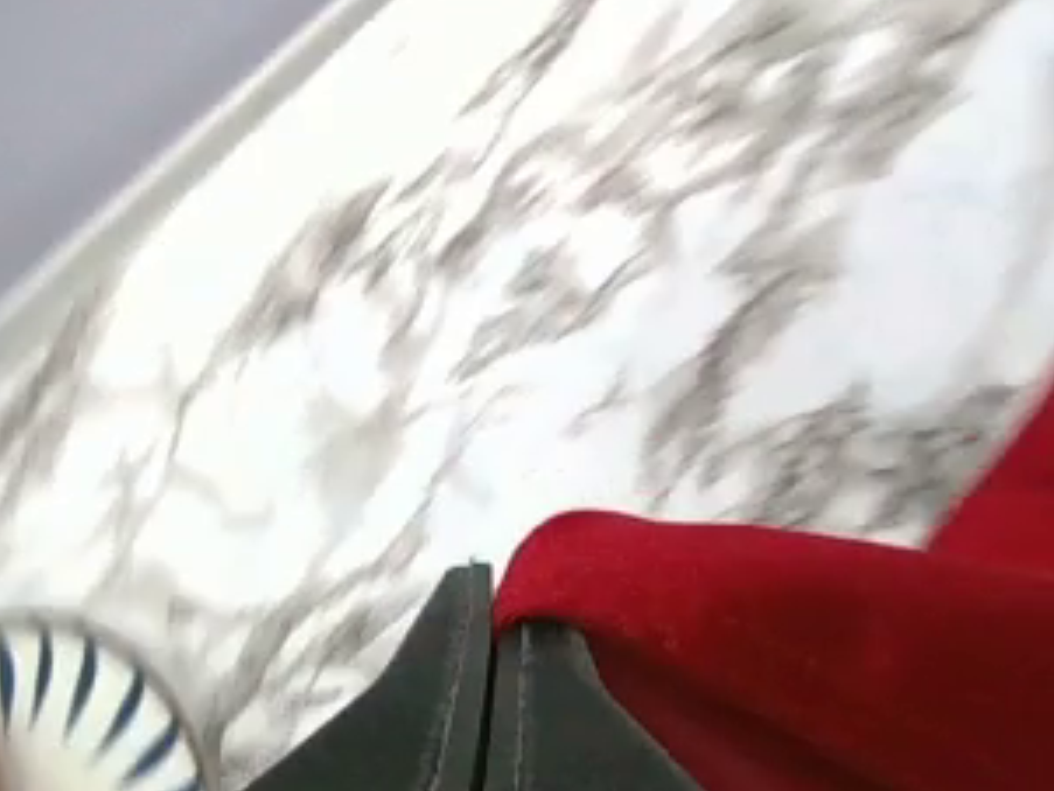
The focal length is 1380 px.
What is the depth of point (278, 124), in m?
0.62
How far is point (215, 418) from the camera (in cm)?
59.0
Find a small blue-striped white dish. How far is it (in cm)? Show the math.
Pixel: (85, 729)
Edges: (0, 779), (138, 655)
Size in the image = sqrt((138 - 0)^2 + (779 - 655)^2) = 186 px
Real size: about 7.7 cm
Depth = focal length * real size / size in the image = 1380 * 7.7 / 186 = 57.1 cm
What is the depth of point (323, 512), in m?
0.56
